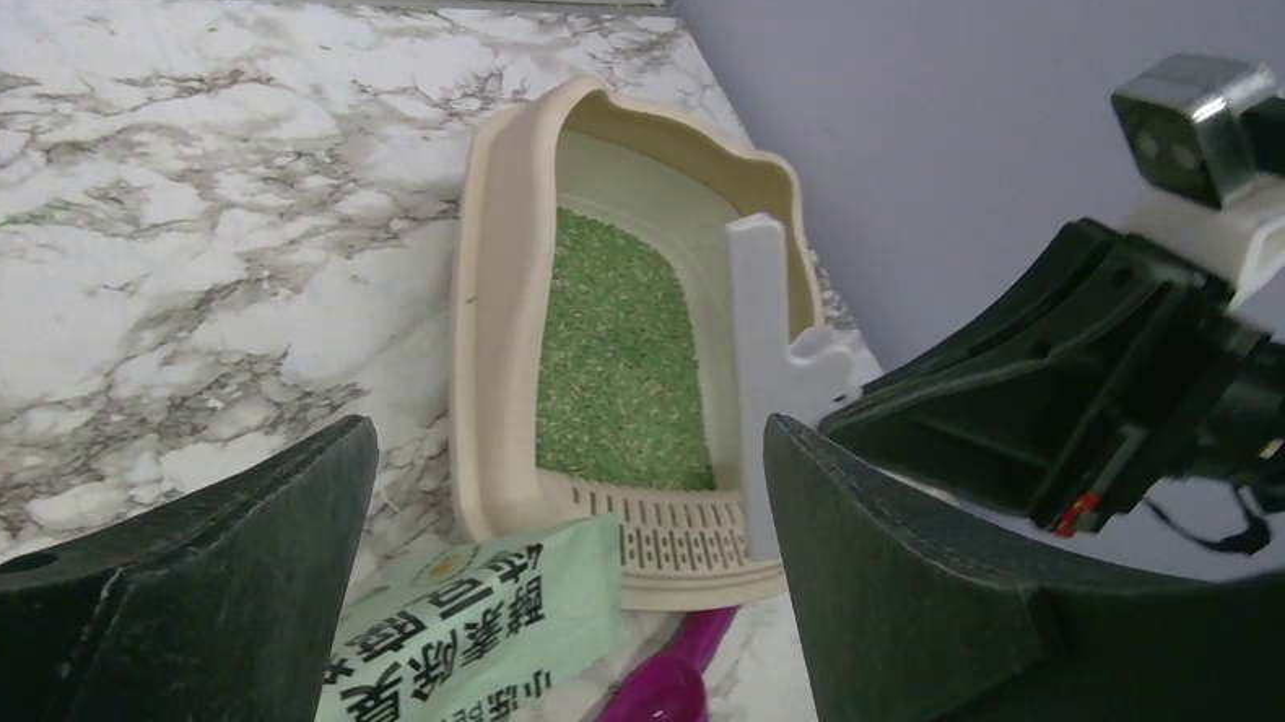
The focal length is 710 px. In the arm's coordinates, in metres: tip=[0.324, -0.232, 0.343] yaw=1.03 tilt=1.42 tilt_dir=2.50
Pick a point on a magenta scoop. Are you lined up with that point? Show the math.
Magenta scoop: pixel (664, 688)
Going straight down, the gripper lands at: (270, 624)
Gap right in the image ≈ 0.248 m
Gap up in the image ≈ -0.027 m
Image right, in the arm's axes = (cos(yaw), sin(yaw)) = (cos(1.03), sin(1.03)) = (0.515, 0.857)
Image up, in the arm's axes = (-sin(yaw), cos(yaw)) = (-0.857, 0.515)
Move = gap right × image right + gap up × image up = 0.248 × (0.515, 0.857) + (-0.027) × (-0.857, 0.515) = (0.151, 0.199) m
Goal = tip + move = (0.324, -0.232) + (0.151, 0.199) = (0.475, -0.033) m
Length of the move = √(0.151² + 0.199²) = 0.250 m
Lined up (within 0.02 m)? 0.250 ≥ 0.02, so no
